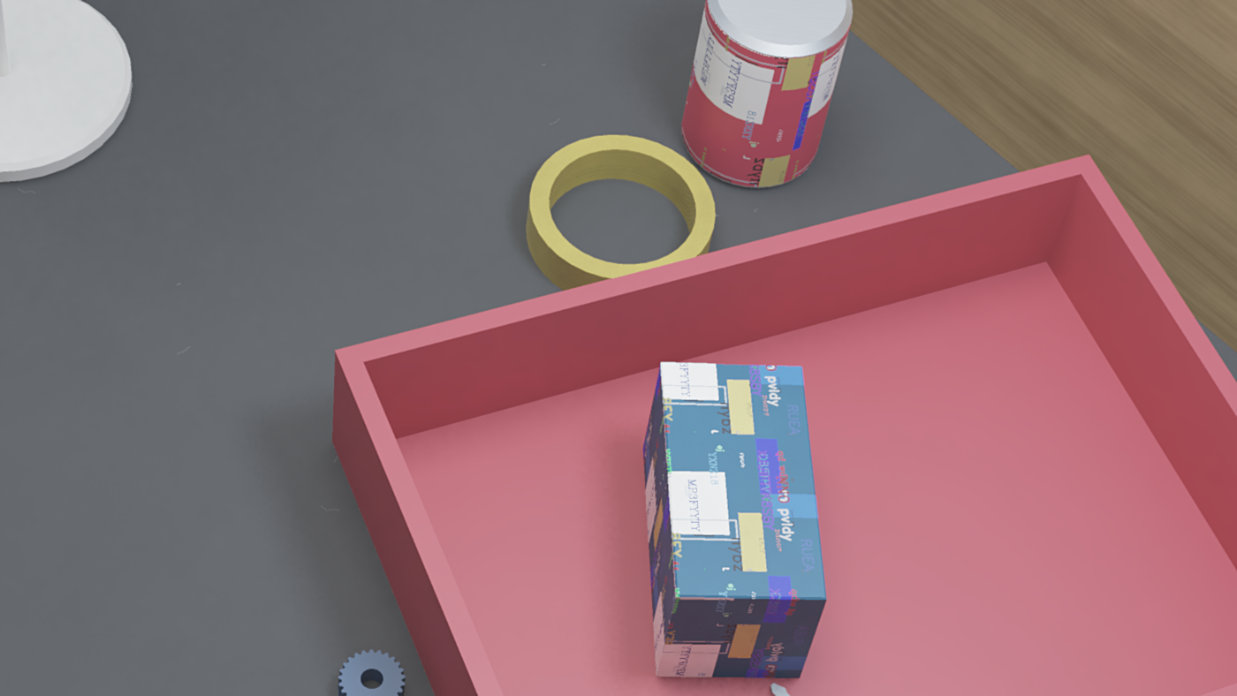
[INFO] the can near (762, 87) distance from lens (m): 1.3
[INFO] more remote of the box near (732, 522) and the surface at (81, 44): surface at (81, 44)
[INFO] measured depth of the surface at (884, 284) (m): 1.3
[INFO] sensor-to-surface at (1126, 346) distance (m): 1.3
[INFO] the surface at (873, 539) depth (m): 1.2
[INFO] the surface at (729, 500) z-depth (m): 1.1
